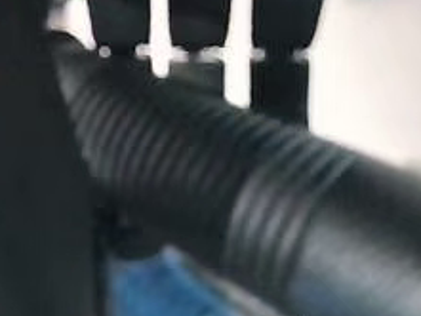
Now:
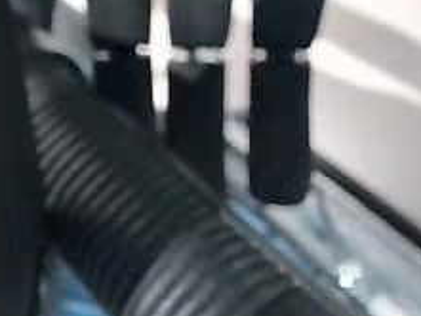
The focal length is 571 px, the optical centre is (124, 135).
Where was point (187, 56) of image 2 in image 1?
moved
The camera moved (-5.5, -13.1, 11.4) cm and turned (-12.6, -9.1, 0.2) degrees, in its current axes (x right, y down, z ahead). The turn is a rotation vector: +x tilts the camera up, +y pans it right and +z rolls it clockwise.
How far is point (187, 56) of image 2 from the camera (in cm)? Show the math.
In image 1: it moved, so can't triangulate
Estimated depth ≈ 13.4 cm
